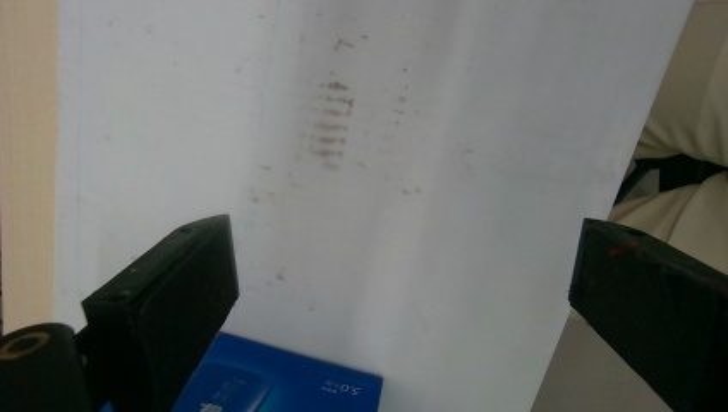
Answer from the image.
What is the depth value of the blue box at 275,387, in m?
~0.319 metres.

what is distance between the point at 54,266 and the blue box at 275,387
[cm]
~26.4 centimetres.

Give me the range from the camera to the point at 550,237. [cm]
~31.0 centimetres.

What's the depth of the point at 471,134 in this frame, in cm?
~30.2 centimetres.

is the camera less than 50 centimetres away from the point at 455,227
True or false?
True.

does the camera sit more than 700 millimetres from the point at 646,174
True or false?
False.

